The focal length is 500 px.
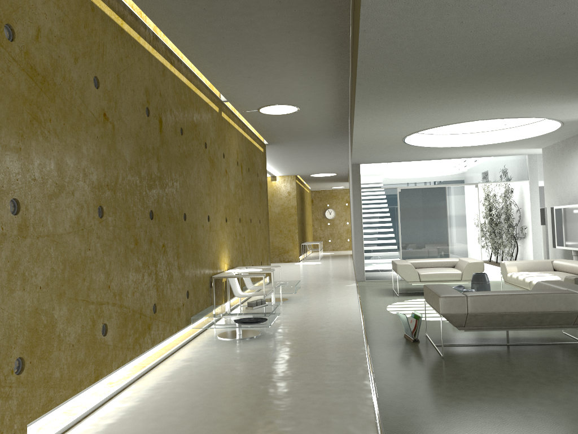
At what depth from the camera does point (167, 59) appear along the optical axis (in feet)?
18.0

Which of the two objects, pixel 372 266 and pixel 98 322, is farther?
pixel 372 266

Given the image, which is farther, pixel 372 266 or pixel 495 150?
pixel 372 266

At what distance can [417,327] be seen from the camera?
5328mm

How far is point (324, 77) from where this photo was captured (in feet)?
22.3

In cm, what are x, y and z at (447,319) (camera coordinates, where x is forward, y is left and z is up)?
(470, -149, -96)

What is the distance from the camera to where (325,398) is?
12.1 ft

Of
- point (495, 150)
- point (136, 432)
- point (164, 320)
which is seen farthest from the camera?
point (495, 150)

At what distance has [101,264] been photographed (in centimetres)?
381

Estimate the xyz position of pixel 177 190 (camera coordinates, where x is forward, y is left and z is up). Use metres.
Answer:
(5.61, 1.25, 0.30)

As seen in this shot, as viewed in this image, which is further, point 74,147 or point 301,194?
point 301,194

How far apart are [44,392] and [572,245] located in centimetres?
849

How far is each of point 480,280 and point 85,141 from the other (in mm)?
5603

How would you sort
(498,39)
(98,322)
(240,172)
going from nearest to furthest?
(98,322)
(498,39)
(240,172)

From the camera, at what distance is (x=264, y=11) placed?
15.3 feet

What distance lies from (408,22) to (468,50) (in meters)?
0.92

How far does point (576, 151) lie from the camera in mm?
8815

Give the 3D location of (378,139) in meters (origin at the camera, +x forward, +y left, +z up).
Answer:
(8.39, -1.50, 1.30)

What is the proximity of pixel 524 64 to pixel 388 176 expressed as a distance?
6.86m

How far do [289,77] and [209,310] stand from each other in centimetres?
324

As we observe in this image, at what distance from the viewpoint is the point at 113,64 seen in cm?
417

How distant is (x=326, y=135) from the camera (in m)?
11.1

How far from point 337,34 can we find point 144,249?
9.79 ft
